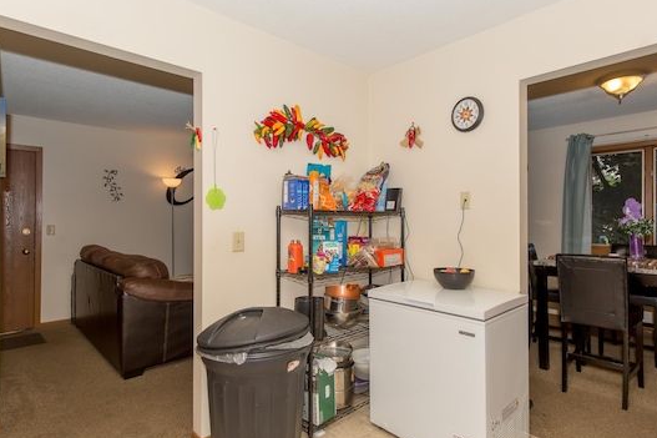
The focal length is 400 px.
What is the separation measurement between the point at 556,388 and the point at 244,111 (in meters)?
2.86

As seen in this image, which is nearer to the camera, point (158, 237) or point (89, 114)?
point (89, 114)

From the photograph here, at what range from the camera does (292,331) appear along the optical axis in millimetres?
1849

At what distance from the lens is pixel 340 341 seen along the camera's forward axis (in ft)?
8.63

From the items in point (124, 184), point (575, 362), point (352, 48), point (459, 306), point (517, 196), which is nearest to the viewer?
point (459, 306)

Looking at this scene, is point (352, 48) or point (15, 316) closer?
point (352, 48)

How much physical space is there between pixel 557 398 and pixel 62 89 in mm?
4736

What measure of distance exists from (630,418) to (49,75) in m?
4.89

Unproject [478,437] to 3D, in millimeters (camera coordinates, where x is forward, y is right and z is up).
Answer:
(1790, 694, -1010)

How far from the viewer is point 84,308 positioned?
168 inches

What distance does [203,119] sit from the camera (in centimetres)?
219

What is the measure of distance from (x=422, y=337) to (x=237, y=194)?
129 cm

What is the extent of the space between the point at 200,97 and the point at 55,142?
3.63m

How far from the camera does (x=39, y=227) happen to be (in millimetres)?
4755

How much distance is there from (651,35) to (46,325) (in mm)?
5976

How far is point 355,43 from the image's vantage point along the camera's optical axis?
2.55m

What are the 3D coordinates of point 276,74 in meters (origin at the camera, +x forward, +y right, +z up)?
(2.50, -0.32, 0.90)

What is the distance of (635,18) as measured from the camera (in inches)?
70.7

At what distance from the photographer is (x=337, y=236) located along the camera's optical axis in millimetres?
2635

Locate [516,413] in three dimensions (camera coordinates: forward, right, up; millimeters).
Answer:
(1986, 975, -1005)

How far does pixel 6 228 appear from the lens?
4578mm

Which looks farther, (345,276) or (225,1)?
(345,276)

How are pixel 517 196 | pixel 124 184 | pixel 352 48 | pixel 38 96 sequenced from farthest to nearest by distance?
pixel 124 184 > pixel 38 96 > pixel 352 48 > pixel 517 196
